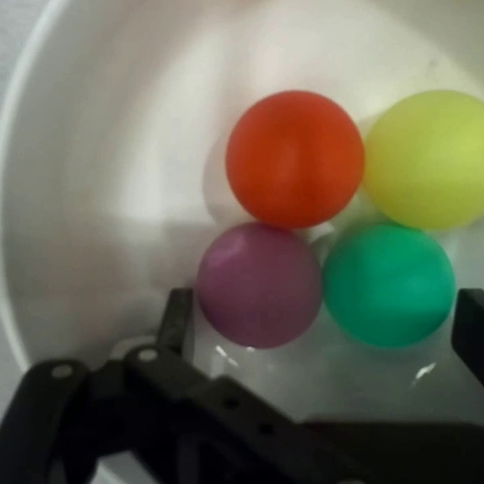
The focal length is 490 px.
Q1. If the camera image were flipped horizontally, on which side of the green ball seen at (389, 285) would the red ball seen at (295, 160) appear, right or left?
A1. right

Q2. If this photo were mirrored left to right, would the green ball seen at (389, 285) end up on the left half?
A2. yes

Q3. Imagine looking back at the camera from the far side of the scene. Would the purple ball seen at (259, 285) be on your left or right compared to the yellow ball seen at (438, 160)?
A3. right

Q4. If x increases rightward in the image, is the image x of the yellow ball seen at (438, 160) minus the image x of the purple ball seen at (259, 285) negative or positive?
A4. positive

